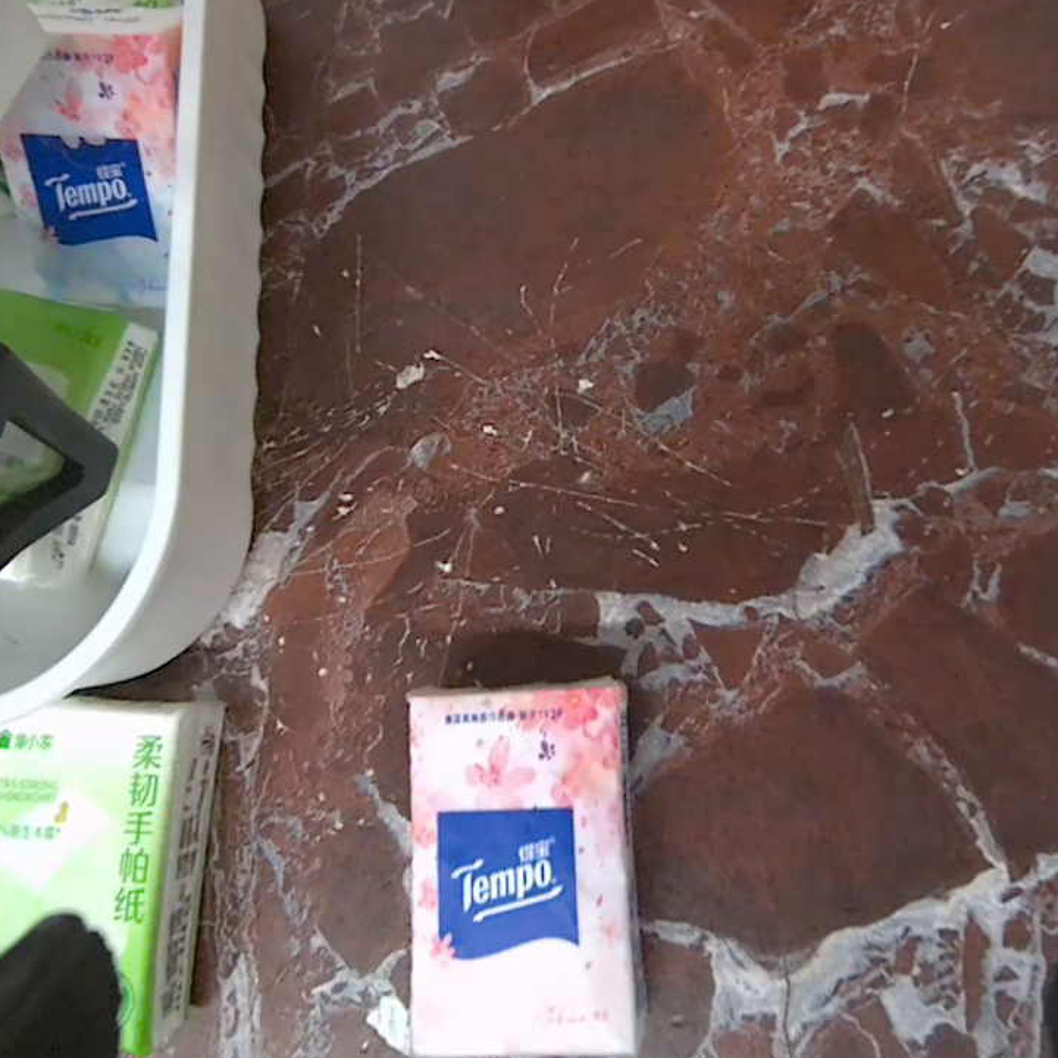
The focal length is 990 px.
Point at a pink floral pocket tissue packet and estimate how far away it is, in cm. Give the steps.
Position in the image: (520, 858)
Edge pixels: (412, 869), (629, 869)
Size in pixels = 629 − 412 = 217 px
Actual size ≈ 5.1 cm
Depth = focal length × actual size / size in pixels = 990 × 5.1 / 217 = 23.3 cm
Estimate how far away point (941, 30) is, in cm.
29.8
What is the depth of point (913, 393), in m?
0.273
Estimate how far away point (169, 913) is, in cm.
24.6
